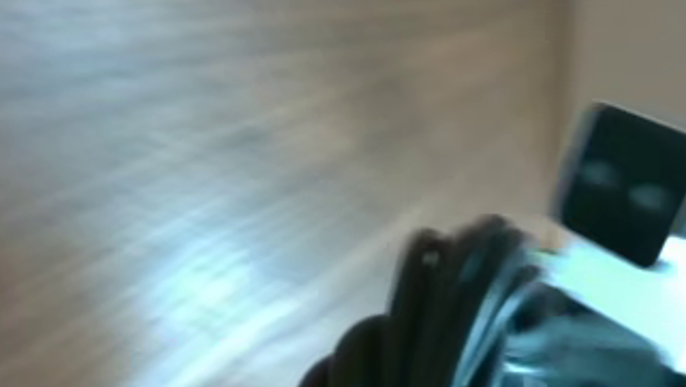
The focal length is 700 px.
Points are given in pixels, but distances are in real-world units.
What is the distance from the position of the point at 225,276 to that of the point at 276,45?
11.4 centimetres

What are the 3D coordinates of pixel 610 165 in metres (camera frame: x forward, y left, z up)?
(0.202, -0.080, 0.008)

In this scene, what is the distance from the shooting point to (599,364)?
171mm

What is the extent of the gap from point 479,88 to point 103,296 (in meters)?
0.376

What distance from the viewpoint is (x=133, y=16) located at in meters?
0.269

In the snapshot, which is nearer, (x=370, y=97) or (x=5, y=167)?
(x=5, y=167)

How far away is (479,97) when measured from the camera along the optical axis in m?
0.570

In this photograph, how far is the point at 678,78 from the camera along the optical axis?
718 millimetres

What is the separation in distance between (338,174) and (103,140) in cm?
16.7

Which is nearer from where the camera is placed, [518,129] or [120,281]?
[120,281]

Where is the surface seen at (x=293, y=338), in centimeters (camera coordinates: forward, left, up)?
(39.5, 2.7, -8.3)

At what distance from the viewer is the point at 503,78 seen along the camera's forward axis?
60.4 cm

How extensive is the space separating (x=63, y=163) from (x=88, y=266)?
0.041m

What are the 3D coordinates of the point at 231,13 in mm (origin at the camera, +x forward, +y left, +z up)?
(312, 48, 79)

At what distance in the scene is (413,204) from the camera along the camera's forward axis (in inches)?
19.61

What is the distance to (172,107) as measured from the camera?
0.292m

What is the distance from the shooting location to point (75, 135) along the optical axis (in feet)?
0.841

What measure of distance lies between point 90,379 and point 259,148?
13.0 cm

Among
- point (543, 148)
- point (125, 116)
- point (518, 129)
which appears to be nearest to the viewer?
point (125, 116)

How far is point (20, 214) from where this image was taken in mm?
243

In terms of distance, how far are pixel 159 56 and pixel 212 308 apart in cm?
12.1

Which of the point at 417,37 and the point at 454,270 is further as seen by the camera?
the point at 417,37

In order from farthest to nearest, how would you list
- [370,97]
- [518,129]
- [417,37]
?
[518,129] > [417,37] > [370,97]
